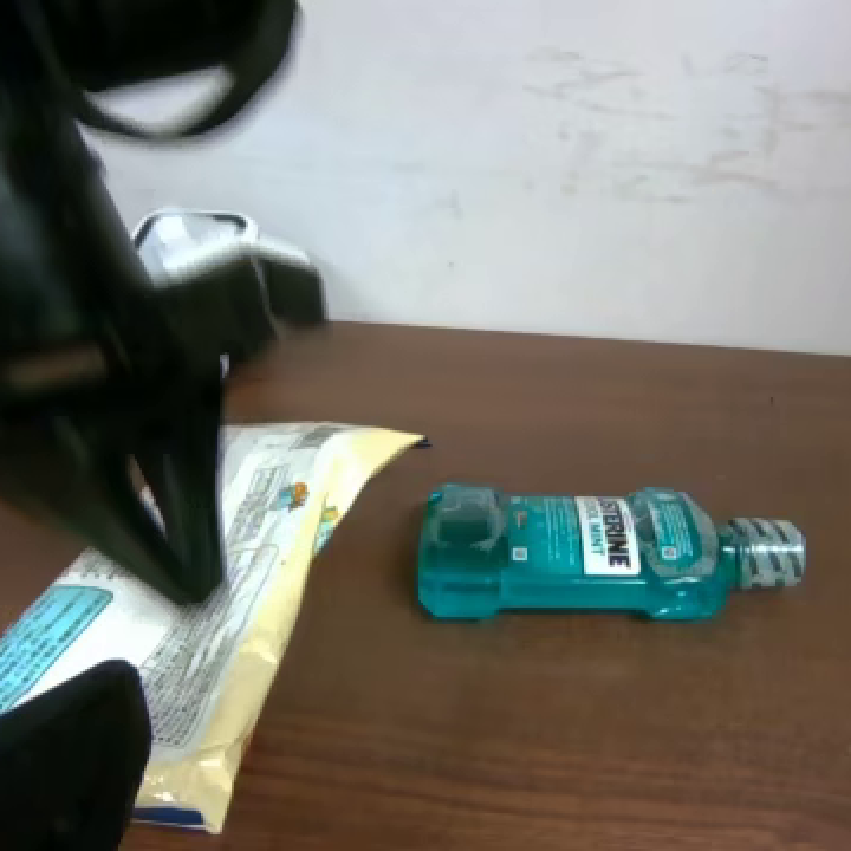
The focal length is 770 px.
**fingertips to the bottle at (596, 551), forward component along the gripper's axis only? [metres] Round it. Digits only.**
0.21

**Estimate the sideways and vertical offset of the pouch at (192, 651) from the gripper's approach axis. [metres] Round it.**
0.12 left, then 0.11 down

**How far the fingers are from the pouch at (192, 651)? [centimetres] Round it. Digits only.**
21

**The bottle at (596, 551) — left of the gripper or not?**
No

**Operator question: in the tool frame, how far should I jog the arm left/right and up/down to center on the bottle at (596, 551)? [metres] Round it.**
0.03 right, then 0.12 down

